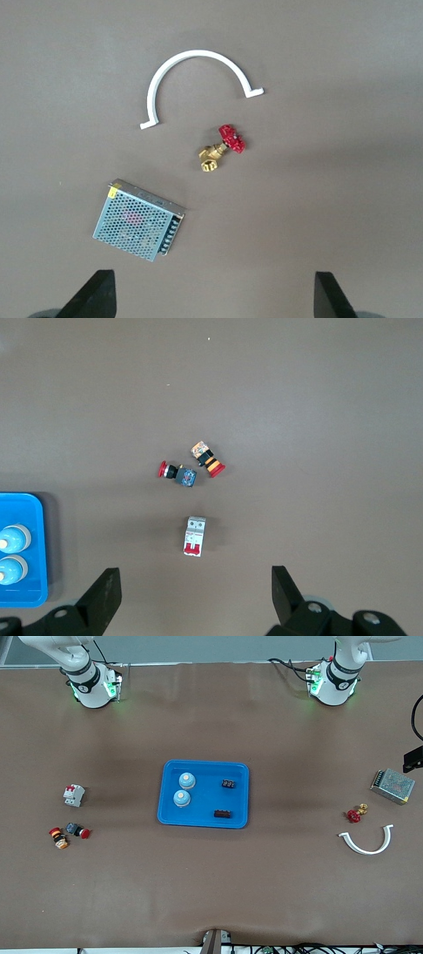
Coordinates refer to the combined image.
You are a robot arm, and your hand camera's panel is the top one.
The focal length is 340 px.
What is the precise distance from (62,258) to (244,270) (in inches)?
13.17

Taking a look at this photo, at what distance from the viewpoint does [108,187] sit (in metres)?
0.59

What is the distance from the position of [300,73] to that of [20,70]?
44.8 cm

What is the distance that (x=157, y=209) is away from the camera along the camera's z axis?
55.8 centimetres

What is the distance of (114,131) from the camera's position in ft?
1.87

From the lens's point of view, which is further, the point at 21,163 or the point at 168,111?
the point at 21,163

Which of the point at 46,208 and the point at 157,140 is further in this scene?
the point at 46,208

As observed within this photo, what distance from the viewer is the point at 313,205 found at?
566 millimetres

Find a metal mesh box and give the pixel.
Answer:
(136, 220)

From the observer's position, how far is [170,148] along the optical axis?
568 millimetres

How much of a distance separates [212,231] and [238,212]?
0.06 metres

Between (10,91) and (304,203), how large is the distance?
1.703 ft

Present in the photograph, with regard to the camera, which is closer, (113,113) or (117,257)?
(113,113)

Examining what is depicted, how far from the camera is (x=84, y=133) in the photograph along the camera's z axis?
1.890ft

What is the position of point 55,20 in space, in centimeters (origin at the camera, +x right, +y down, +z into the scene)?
(-24.1, -21.4, 53.9)

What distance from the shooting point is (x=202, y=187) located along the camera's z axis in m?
0.58

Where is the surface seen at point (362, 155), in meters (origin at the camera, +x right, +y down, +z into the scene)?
(0.248, -0.006, 0.538)

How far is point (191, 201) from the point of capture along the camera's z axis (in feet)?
1.92
